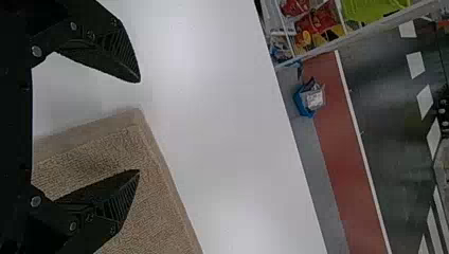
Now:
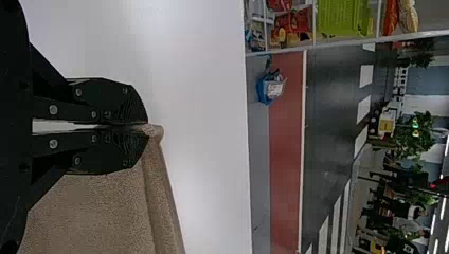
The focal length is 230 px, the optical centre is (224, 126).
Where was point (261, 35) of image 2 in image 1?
[284, 45]
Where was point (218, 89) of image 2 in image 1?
[239, 78]
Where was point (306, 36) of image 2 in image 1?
[334, 35]
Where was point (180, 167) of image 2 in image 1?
[207, 187]
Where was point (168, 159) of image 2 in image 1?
[187, 176]
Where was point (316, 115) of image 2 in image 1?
[369, 119]
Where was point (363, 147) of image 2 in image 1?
[440, 144]
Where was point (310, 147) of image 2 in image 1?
[374, 155]
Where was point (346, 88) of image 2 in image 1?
[396, 83]
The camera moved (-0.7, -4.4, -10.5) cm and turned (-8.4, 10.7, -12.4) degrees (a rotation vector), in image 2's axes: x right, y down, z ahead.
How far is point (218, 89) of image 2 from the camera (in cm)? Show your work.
In image 1: (239, 78)
Lens distortion: small
Without the rotation = (239, 78) rotated by (8.4, -10.7, 12.4) degrees = (210, 41)
Shift in y = 41 − 89 = -48 px
Pixels from centre = 41 − 126 = -85 px
Depth = (focal length × move down − pixels from centre × move ahead) ÷ shift = (230 × (-4.4) − (-85) × (-10.5)) ÷ (-48) = (-1012 − 892.5) ÷ (-48) = -1904.5 ÷ (-48) = 39.7 cm
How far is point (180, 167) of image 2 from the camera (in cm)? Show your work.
In image 1: (207, 187)
Lens distortion: small
Without the rotation = (207, 187) rotated by (8.4, -10.7, 12.4) degrees = (155, 144)
Shift in x = 155 − 180 = -25 px
Pixels from centre = 155 − 224 = -69 px
Depth = (focal length × move right − pixels from centre × move ahead) ÷ shift = (230 × (-0.7) − (-69) × (-10.5)) ÷ (-25) = (-161 − 724.5) ÷ (-25) = -885.5 ÷ (-25) = 35.4 cm
